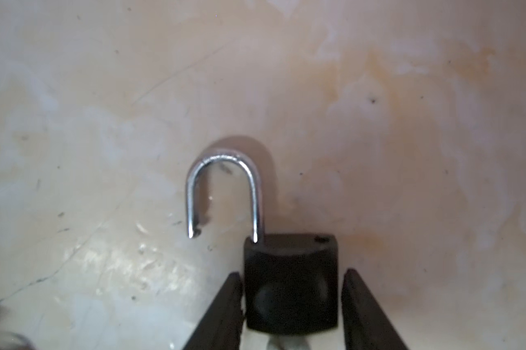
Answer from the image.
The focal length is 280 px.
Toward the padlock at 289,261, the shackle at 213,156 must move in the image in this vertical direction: down.
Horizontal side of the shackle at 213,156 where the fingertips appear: right
